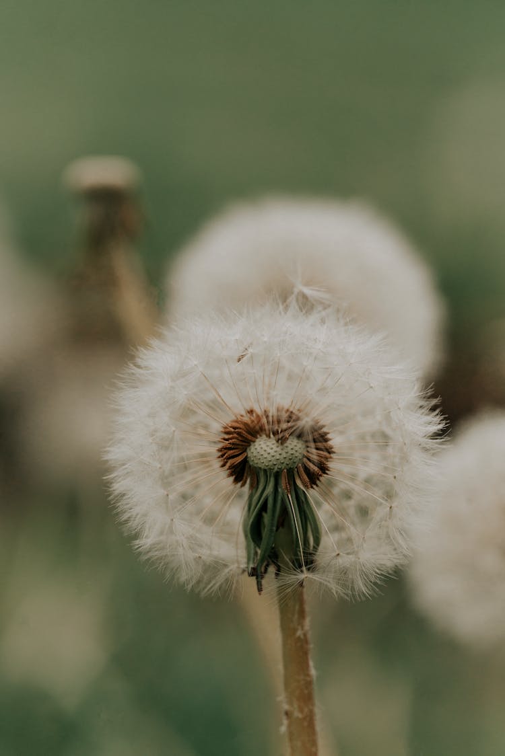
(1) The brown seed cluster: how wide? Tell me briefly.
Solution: About 1.5 centimeters across.
